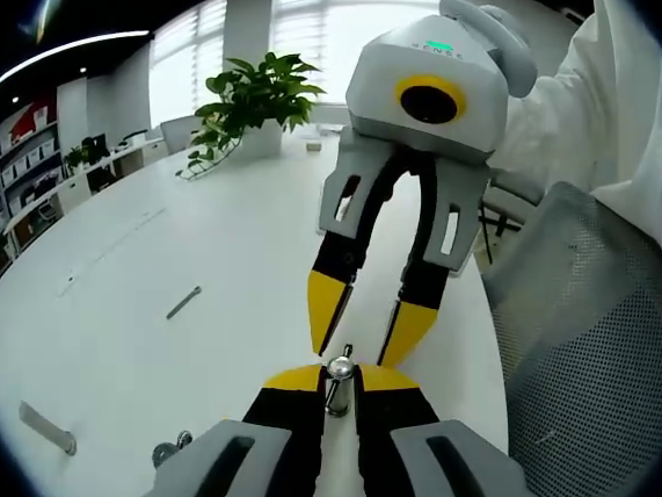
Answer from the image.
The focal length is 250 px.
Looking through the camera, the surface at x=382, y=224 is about thirty-six centimetres away.
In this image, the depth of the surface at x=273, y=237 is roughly thirty-three centimetres.
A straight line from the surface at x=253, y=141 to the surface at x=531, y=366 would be eighty-one centimetres long.
